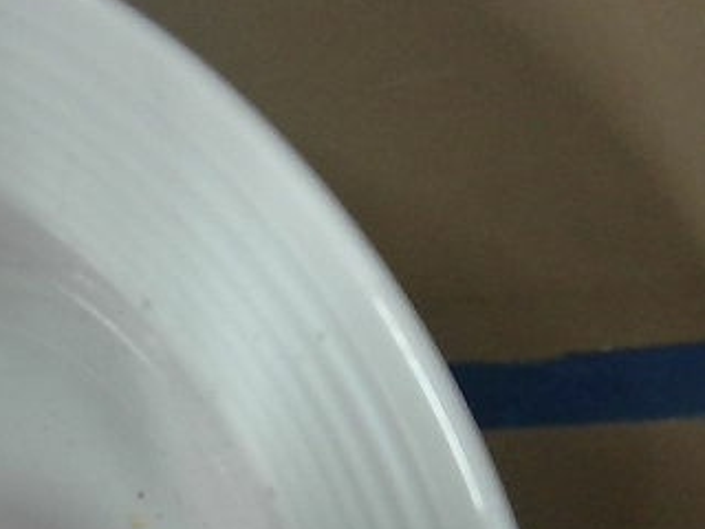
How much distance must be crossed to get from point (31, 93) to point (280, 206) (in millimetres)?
39

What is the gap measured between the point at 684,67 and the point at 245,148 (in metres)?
0.056

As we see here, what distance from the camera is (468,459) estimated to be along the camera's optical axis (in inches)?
4.38

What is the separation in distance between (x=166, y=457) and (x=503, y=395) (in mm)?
52

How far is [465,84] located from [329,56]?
2.0cm

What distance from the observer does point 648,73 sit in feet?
0.445

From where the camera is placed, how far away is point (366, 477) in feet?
0.385

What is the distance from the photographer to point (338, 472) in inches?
4.69

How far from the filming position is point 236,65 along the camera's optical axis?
156mm

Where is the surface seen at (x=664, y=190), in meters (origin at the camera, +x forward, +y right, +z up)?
(0.136, 0.039, 0.009)

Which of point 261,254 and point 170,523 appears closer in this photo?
point 261,254

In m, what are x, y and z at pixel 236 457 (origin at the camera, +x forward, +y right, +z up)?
(0.133, -0.015, -0.025)

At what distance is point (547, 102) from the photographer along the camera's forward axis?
140mm

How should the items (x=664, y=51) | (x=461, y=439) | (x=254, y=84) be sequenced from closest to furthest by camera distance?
(x=461, y=439)
(x=664, y=51)
(x=254, y=84)

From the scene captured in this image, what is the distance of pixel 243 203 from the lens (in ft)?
0.391

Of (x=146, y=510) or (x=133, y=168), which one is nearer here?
(x=133, y=168)

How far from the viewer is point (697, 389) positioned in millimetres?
137

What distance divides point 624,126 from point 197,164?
5.5cm

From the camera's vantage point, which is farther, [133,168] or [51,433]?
[51,433]

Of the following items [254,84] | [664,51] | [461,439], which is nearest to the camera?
[461,439]

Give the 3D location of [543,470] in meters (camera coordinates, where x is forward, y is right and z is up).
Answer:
(0.146, 0.027, -0.029)

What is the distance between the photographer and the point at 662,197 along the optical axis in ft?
0.448
